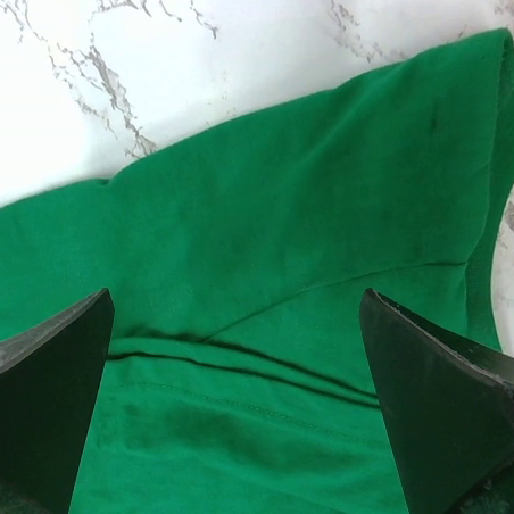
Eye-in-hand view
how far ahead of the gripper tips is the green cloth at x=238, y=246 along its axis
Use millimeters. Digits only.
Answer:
39
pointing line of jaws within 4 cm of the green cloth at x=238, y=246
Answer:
Yes.
